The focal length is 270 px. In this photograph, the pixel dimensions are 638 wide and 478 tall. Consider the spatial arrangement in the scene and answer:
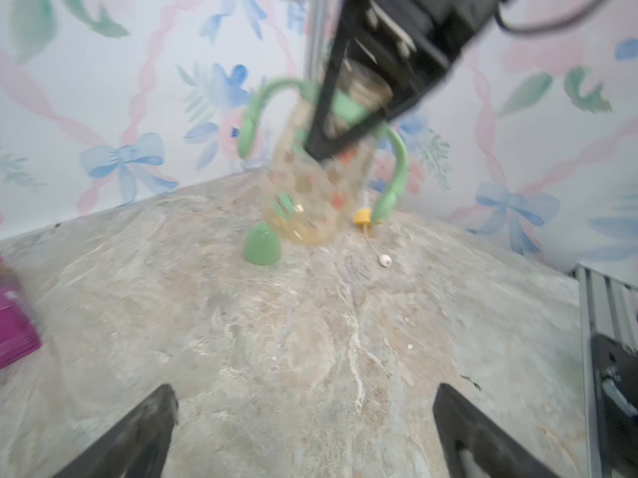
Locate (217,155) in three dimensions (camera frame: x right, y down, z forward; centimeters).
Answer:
(-24.9, -19.1, 64.4)

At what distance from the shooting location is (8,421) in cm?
21.7

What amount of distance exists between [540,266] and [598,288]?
0.291ft

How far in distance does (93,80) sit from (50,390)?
429mm

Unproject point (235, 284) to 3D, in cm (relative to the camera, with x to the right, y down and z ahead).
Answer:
(-12.3, 6.2, 38.6)

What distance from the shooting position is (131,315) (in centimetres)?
31.8

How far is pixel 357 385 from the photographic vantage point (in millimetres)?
293

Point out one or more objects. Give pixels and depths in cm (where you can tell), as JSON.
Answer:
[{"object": "yellow ring", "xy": [363, 216]}, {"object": "baby bottle", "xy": [313, 194], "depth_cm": 19.0}, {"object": "mint-green dome cap", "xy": [262, 249], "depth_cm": 41.6}, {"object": "small white bead", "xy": [384, 259], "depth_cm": 47.8}]

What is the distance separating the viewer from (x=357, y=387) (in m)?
0.292

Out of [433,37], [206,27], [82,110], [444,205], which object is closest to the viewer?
[433,37]

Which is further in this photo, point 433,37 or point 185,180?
point 185,180

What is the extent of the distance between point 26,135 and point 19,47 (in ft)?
0.356

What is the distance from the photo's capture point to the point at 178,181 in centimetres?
59.1

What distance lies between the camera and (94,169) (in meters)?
0.461

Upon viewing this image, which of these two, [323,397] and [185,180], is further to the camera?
[185,180]

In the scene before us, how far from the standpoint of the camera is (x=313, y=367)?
302 mm

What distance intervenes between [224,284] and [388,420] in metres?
0.260

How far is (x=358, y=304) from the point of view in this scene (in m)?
0.389
